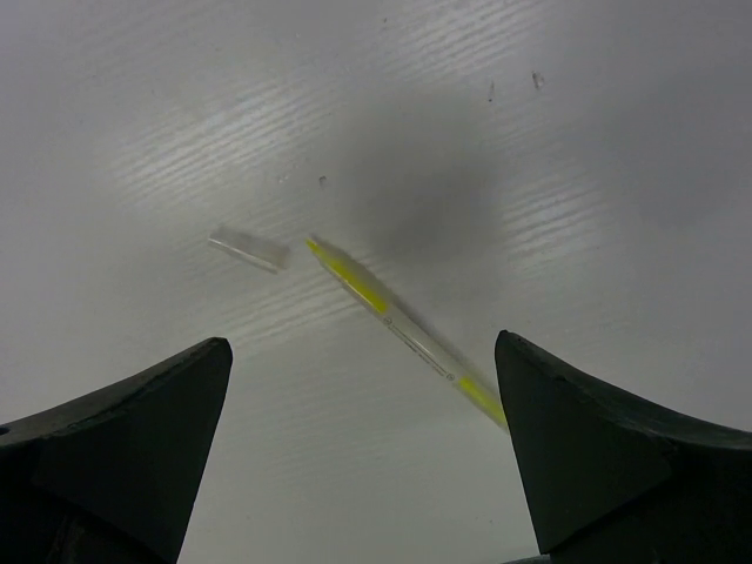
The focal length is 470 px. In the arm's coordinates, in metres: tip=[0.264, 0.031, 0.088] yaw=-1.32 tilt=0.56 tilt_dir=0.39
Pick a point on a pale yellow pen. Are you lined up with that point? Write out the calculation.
Pale yellow pen: at (356, 279)
Spot straight below the gripper: (380, 281)
Offset right in the picture ≈ -0.010 m
Offset up in the picture ≈ 0.002 m
Picture right, in the arm's axes = (cos(yaw), sin(yaw)) = (cos(-1.32), sin(-1.32)) = (0.248, -0.969)
Picture up, in the arm's axes = (-sin(yaw), cos(yaw)) = (0.969, 0.248)
Move = offset right · picture right + offset up · picture up = -0.010 · (0.248, -0.969) + 0.002 · (0.969, 0.248) = (-0.001, 0.010) m
New position = tip + move = (0.264, 0.031) + (-0.001, 0.010) = (0.263, 0.041) m
Distance to move = √((-0.001)² + 0.010²) = 0.010 m
Lined up (within 0.02 m)? 0.010 < 0.02, so yes
